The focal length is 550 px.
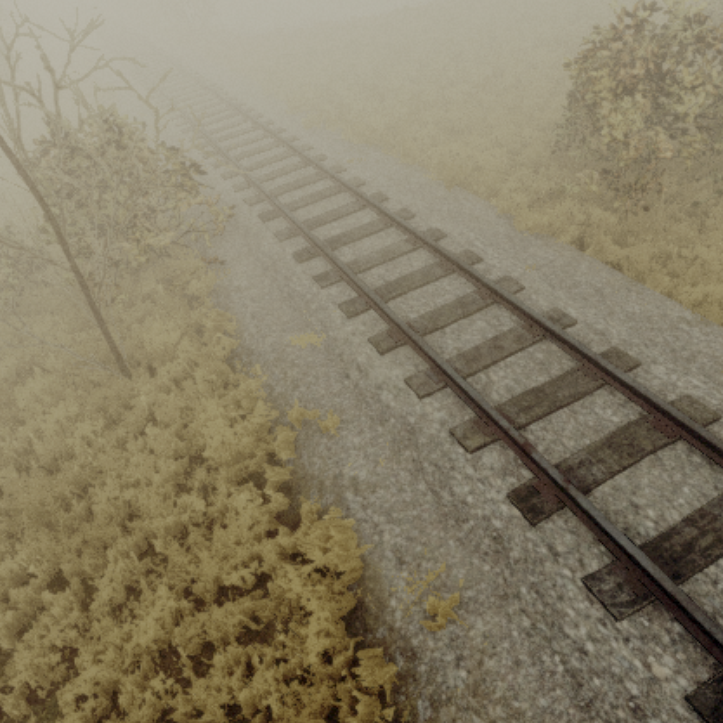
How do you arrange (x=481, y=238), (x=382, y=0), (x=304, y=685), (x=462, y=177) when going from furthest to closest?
(x=382, y=0) > (x=462, y=177) > (x=481, y=238) > (x=304, y=685)

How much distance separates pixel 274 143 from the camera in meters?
14.9

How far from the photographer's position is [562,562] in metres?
5.43

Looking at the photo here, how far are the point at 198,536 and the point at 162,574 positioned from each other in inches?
27.0

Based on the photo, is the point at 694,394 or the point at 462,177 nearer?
the point at 694,394

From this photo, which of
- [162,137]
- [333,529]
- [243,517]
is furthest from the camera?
[162,137]

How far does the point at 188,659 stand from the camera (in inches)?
226

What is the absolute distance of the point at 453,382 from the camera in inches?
283

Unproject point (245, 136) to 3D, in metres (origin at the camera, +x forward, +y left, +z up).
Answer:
(15.97, 3.49, 6.76)

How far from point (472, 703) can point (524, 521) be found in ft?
5.56

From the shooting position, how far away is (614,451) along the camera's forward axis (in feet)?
20.2

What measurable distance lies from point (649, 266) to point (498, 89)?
10024 mm

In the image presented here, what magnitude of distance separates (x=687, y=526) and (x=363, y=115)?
13.9 meters

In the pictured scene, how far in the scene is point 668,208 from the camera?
398 inches

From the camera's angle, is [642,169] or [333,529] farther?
[642,169]

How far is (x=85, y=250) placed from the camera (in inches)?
374

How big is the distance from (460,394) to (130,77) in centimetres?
2625

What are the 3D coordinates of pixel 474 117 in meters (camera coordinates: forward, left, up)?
(14.59, -2.97, 6.53)

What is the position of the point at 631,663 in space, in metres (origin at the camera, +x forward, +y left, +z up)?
(4.77, -2.14, -2.39)

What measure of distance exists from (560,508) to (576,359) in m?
2.17

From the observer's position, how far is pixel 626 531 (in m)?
5.57

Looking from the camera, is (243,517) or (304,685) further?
(243,517)
